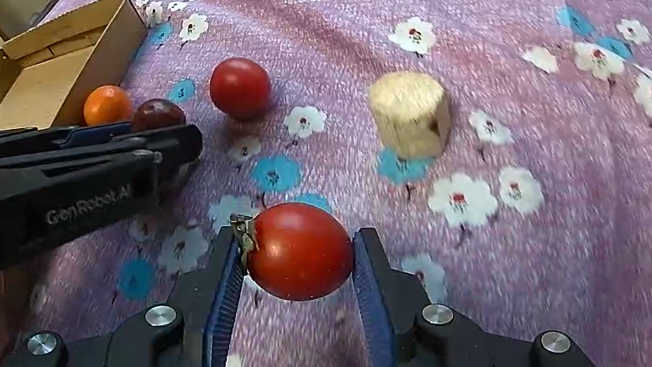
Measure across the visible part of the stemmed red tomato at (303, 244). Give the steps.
Actual size ≈ 2.9 cm
Opposite edges: (294, 301), (310, 205)
Apparent size = √((310 - 294)² + (301 - 205)²) = 97 px
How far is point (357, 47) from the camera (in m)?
0.20
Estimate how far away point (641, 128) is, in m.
0.13
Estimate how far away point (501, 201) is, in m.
0.14
